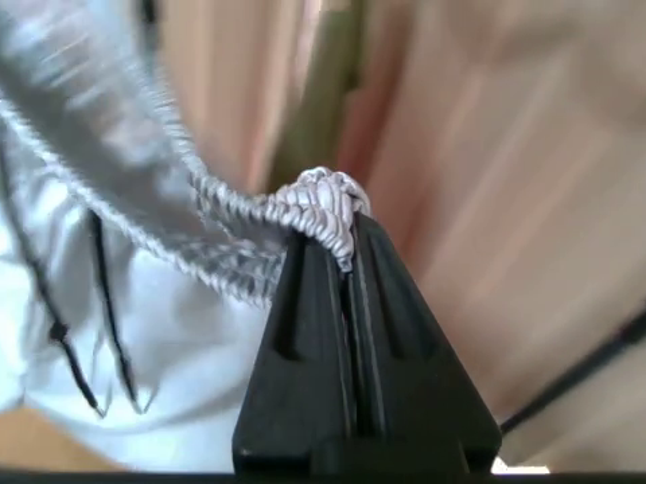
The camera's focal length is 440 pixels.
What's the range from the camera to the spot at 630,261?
Roughly 67.8 cm.
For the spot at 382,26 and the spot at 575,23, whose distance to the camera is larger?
Probably the spot at 382,26.
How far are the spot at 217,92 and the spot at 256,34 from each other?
roughly 16.6 cm
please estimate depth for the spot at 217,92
Estimated at 86.5 cm.
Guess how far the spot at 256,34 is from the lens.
74.1 cm, roughly.
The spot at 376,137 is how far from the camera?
Estimated at 76.0 cm.
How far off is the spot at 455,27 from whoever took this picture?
Roughly 58.2 cm from the viewpoint.
